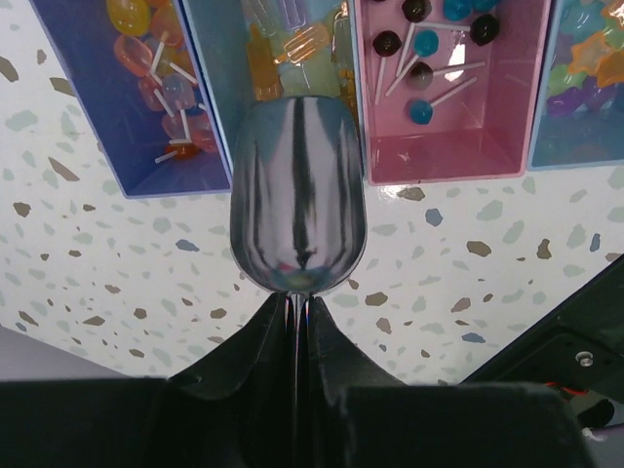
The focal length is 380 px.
> Report the depth value at pixel (280, 164). (Unit: cm)
That's 14.2 centimetres.
> Which of pixel (535, 130) and pixel (449, 333) is at the front, depth-wise?
The closer one is pixel (535, 130).
> From the camera, how far is pixel (126, 428)? (Unit: cm)
Pixel (126, 428) sits about 3.0 centimetres away.
> How far into the scene is pixel (170, 331), counting from the camera? (Unit: cm)
I'd say 41.5 centimetres.
> At what distance from the camera does pixel (383, 324) appear? (Unit: cm)
It's 35.7 centimetres away.
> Depth to pixel (83, 367), please. (Unit: cm)
Roughly 48.0 centimetres from the viewpoint.
